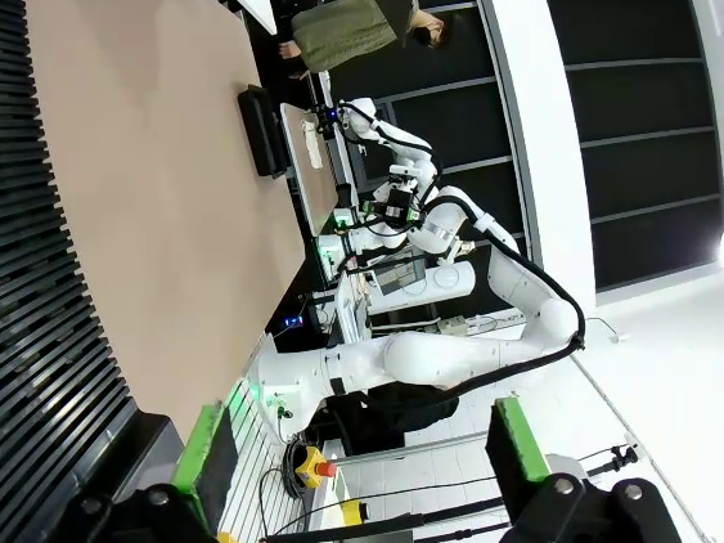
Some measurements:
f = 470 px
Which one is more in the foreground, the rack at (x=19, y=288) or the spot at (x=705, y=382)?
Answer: the rack at (x=19, y=288)
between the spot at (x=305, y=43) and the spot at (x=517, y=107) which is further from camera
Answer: the spot at (x=517, y=107)
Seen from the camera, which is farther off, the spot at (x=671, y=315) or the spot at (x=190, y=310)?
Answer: the spot at (x=671, y=315)
